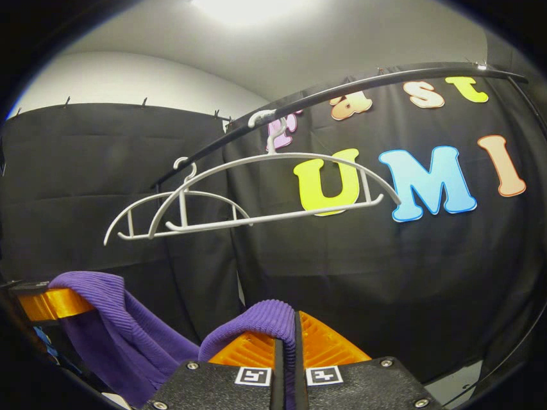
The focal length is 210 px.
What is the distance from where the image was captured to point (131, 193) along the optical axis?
741mm

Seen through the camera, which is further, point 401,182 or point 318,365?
point 401,182

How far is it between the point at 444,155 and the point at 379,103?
0.438 metres

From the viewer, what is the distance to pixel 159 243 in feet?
2.285

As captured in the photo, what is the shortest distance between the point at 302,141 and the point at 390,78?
32.33 inches

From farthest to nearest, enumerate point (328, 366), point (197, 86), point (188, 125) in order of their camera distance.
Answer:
point (197, 86), point (188, 125), point (328, 366)

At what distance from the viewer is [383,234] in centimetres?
57.9

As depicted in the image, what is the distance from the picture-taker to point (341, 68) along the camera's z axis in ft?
6.509

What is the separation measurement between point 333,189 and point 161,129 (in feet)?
3.380

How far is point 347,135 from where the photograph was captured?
32.98 inches

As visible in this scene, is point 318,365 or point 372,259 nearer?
point 318,365

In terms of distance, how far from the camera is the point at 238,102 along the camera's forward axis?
7.987ft

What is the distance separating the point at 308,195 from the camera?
0.835 m

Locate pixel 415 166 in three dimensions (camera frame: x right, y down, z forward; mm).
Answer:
(505, -169, 598)

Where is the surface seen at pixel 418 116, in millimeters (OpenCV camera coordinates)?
(606, -448, 636)

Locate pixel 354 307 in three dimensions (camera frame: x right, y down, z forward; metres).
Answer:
(0.256, 0.372, 0.540)

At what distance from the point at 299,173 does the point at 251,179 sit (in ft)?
0.952

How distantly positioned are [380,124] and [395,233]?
0.550 meters

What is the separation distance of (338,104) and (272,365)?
1.149m

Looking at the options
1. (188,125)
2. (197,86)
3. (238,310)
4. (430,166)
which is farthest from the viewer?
(197,86)

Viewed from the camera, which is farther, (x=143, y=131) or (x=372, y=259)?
(x=143, y=131)

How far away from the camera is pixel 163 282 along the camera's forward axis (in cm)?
65.4

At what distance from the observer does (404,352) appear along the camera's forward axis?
0.398 metres
